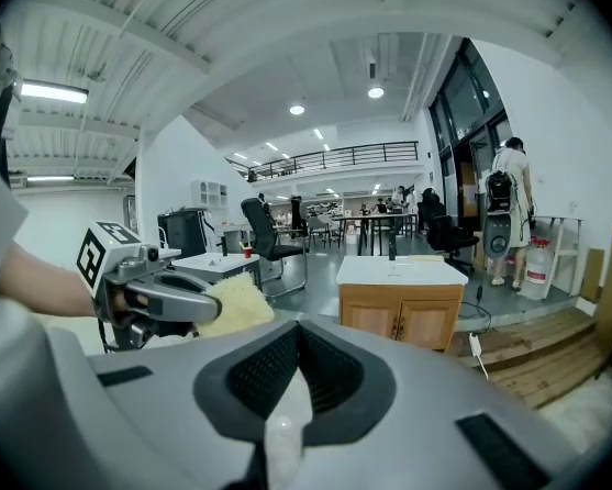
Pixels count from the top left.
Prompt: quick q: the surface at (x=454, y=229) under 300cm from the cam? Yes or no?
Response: yes

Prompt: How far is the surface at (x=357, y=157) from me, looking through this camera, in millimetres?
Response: 6055mm

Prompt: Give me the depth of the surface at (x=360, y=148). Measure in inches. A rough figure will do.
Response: 233in

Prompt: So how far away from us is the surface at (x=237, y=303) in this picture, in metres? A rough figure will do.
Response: 0.16m

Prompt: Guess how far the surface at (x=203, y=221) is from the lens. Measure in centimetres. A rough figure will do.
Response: 235cm

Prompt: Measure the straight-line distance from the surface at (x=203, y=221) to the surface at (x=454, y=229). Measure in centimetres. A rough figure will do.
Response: 359cm

